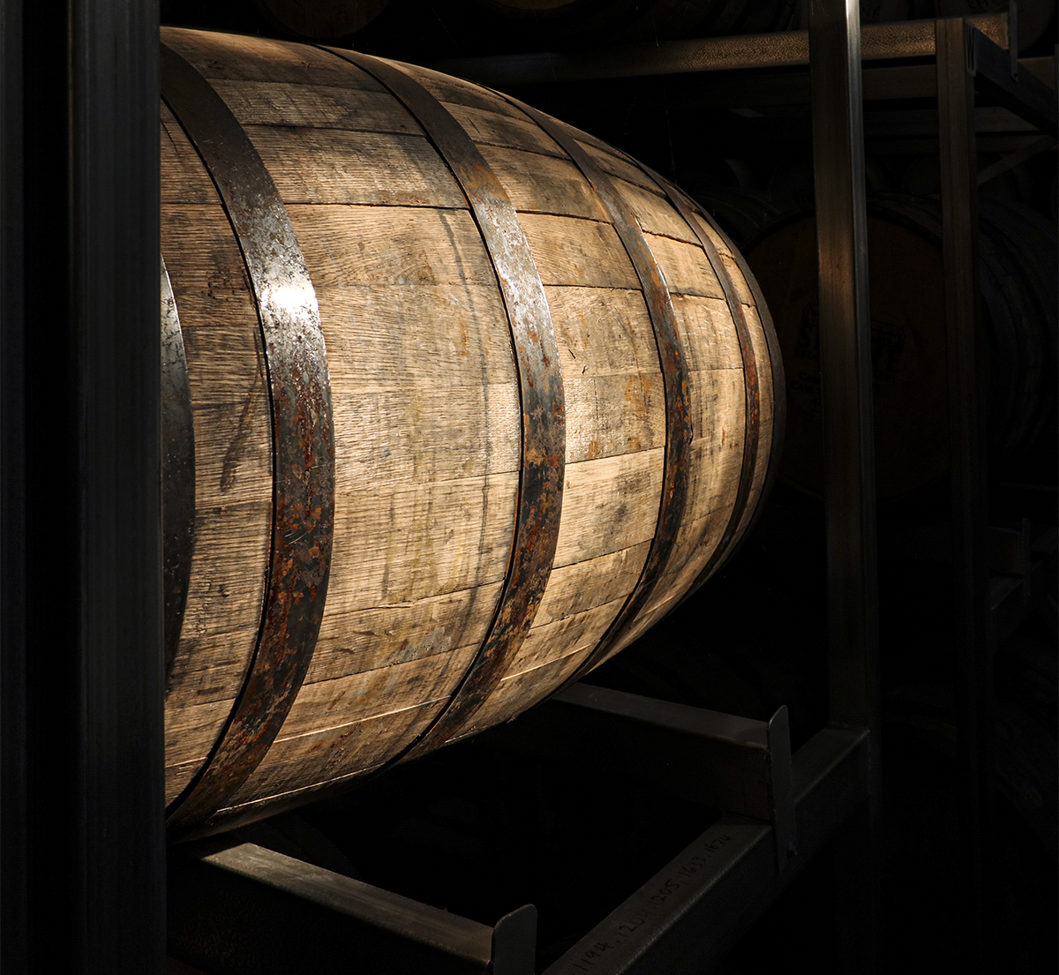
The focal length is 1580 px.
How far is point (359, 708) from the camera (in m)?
1.42
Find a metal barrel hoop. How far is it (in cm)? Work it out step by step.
Position in the image: (534, 396)
Opposite edges: (407, 73), (470, 719)
Span in the image = √((470 - 407)² + (719 - 73)²) = 649 px
Physical span ≈ 60.1 cm
Distance from the camera = focal length × physical span / span in the image = 1580 × 60.1 / 649 = 146.3 cm
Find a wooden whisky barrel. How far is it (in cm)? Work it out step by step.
Position in the image: (422, 416)
Opposite edges: (364, 772), (472, 86)
Span in the image = √((472 - 364)² + (772 - 86)²) = 694 px
Physical span ≈ 62.1 cm
Distance from the camera = focal length × physical span / span in the image = 1580 × 62.1 / 694 = 141.4 cm
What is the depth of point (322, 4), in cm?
304.2
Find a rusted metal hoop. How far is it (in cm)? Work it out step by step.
Position in the image: (288, 440)
Opposite edges: (176, 54), (245, 779)
Span in the image = √((245 - 176)² + (779 - 54)²) = 728 px
Physical span ≈ 59.9 cm
Distance from the camera = focal length × physical span / span in the image = 1580 × 59.9 / 728 = 130.0 cm
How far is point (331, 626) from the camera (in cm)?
134.7
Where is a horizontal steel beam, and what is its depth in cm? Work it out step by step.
Position in the image: (705, 55)
Opposite edges: (439, 68), (1006, 30)
Span in the image = √((1006 - 439)² + (68 - 30)²) = 568 px
Physical span ≈ 99.4 cm
Distance from the camera = focal length × physical span / span in the image = 1580 × 99.4 / 568 = 276.5 cm
